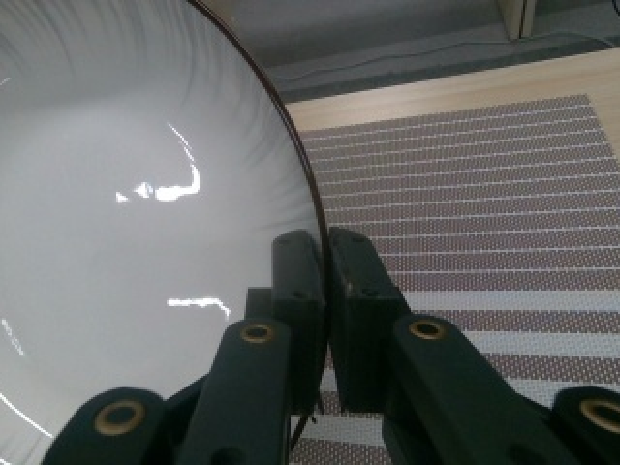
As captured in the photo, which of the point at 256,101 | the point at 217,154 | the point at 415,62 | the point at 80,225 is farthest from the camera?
the point at 415,62

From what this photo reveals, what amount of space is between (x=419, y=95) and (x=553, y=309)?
0.662ft

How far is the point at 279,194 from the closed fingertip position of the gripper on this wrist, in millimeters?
21

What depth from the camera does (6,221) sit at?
160 millimetres

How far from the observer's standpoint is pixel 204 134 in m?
0.133

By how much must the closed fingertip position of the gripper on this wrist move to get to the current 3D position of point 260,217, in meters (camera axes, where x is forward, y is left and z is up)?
(0.016, 0.015, 0.011)

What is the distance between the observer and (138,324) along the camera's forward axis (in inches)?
6.24

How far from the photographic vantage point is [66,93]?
14.6cm

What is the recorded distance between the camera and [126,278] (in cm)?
15.9

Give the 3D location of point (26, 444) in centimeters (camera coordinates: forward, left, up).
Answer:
(15.2, 10.9, -8.1)

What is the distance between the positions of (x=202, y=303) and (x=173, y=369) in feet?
0.096

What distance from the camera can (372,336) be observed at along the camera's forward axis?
75 mm

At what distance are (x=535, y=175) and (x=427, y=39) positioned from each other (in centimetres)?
162.0

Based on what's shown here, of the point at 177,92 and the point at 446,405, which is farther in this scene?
the point at 177,92

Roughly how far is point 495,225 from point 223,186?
0.178 meters

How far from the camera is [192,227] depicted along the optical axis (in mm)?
147

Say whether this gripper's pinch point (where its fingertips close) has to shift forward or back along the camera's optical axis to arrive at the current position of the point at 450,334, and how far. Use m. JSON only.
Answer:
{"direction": "back", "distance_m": 0.043}

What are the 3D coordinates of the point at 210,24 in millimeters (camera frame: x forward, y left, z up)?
(104, 25, 52)

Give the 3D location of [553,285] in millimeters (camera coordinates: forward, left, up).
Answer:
(221, -122, -27)

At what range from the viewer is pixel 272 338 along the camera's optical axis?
2.67 inches

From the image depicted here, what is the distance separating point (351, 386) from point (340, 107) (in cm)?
31.9

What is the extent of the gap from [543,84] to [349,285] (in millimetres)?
314

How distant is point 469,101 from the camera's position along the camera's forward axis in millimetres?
328

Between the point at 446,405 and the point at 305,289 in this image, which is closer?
the point at 446,405

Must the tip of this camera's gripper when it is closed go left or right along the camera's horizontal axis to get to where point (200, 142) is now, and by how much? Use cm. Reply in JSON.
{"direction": "left", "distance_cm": 3.6}

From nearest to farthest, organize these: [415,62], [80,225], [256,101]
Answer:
[256,101], [80,225], [415,62]

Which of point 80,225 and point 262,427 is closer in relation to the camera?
point 262,427
